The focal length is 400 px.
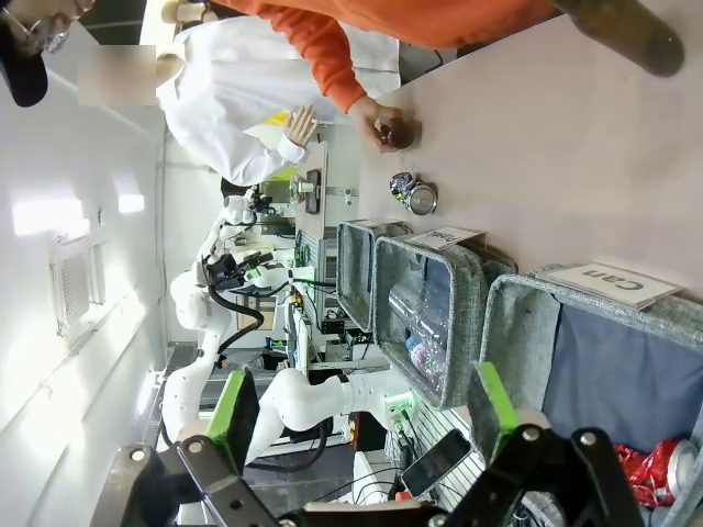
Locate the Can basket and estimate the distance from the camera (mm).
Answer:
(517, 329), 438 mm

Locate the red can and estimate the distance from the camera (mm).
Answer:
[649,471], 231 mm

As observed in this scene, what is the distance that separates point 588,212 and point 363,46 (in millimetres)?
922

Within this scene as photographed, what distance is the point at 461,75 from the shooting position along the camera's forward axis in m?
0.599

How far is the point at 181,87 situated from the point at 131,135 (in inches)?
136.84

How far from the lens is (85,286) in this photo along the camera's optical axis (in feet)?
8.760

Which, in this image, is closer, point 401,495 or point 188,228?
point 401,495

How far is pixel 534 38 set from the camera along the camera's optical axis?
16.44 inches

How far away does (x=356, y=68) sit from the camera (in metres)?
1.052

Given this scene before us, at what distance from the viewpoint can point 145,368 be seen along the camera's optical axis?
13.269 ft

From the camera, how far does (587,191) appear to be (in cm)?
37.1

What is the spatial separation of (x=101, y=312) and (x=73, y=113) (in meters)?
1.704

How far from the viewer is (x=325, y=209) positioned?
234.9 centimetres

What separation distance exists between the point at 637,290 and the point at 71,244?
3199mm

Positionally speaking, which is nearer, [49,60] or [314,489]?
[49,60]

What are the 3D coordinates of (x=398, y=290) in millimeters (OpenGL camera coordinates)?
(89, -38, -763)

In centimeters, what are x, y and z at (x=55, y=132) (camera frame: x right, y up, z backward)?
(-204.7, 95.6, -208.5)

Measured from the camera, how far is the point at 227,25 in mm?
963
